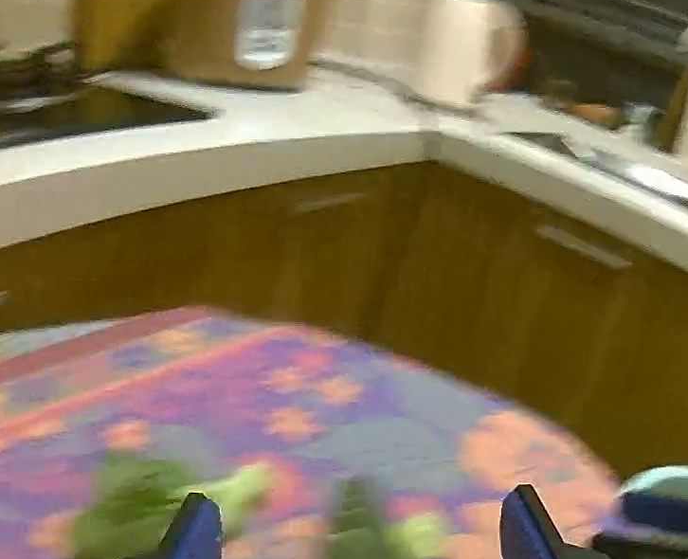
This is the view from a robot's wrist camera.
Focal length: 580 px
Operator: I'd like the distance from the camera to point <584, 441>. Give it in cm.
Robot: 85.5 centimeters
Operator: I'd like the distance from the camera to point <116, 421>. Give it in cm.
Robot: 33.2 centimeters
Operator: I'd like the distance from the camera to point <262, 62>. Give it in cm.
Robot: 83.1 centimeters
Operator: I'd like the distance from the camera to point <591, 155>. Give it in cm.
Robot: 110.7 centimeters
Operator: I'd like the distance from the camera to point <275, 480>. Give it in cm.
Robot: 31.5 centimeters
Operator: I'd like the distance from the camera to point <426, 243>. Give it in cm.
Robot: 94.4 centimeters
